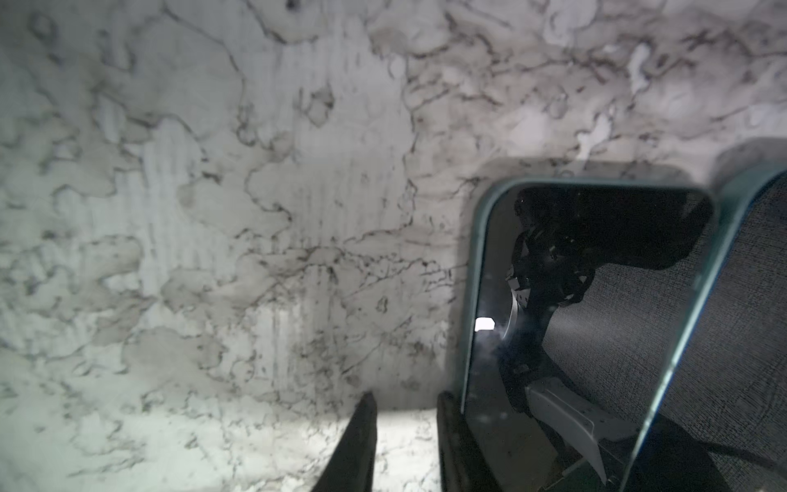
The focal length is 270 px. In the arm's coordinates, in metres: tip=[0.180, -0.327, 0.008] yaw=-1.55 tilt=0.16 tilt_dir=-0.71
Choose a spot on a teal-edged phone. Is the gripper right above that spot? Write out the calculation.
Teal-edged phone: pixel (597, 273)
Going straight down, the gripper lands at: (401, 402)
Gap right in the picture ≈ 0.056 m
Gap up in the picture ≈ 0.048 m
Picture right, in the arm's axes = (cos(yaw), sin(yaw)) = (cos(-1.55), sin(-1.55)) = (0.021, -1.000)
Picture up, in the arm's axes = (-sin(yaw), cos(yaw)) = (1.000, 0.021)
Move = gap right × picture right + gap up × picture up = 0.056 × (0.021, -1.000) + 0.048 × (1.000, 0.021) = (0.049, -0.055) m
New position = tip + move = (0.180, -0.327) + (0.049, -0.055) = (0.229, -0.382) m
Length of the move = √(0.049² + (-0.055)²) = 0.074 m
Lined up (within 0.02 m)? 0.074 ≥ 0.02, so no
